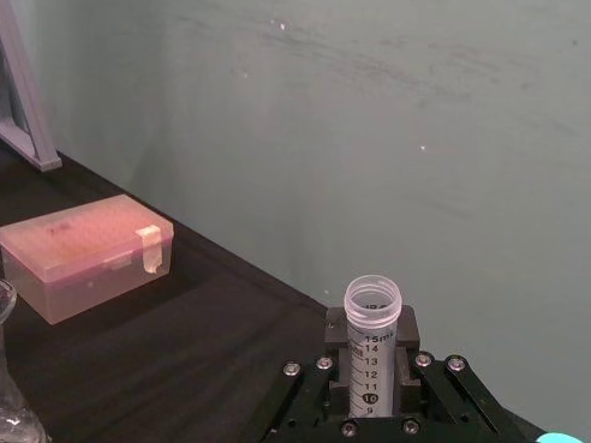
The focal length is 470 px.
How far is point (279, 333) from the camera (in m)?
0.409
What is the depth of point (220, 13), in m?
0.908
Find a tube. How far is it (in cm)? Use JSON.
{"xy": [370, 340], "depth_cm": 14.2}
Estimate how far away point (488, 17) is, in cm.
65.0
